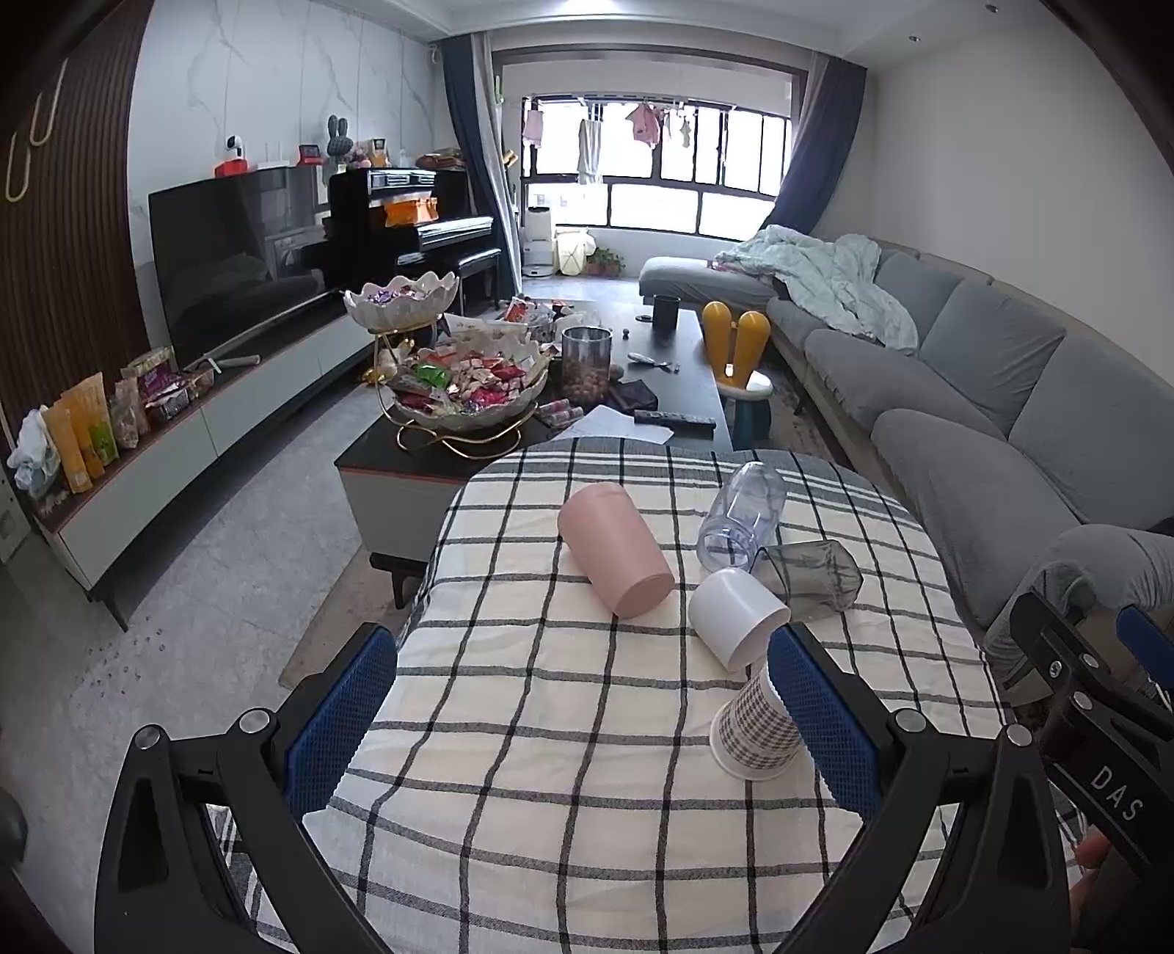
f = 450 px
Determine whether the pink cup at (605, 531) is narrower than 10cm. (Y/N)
Y
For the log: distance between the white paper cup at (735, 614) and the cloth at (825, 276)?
240.1cm
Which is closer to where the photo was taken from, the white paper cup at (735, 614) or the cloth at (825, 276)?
the white paper cup
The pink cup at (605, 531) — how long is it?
12.1cm
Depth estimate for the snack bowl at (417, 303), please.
59.8cm
